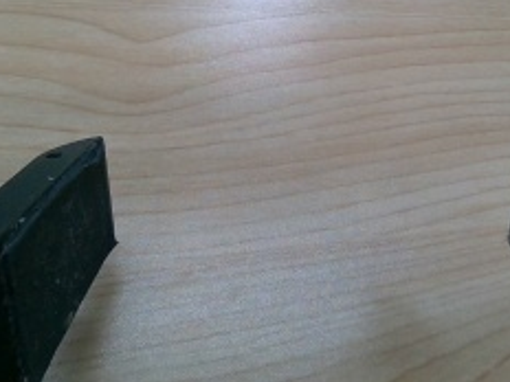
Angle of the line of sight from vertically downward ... 32°
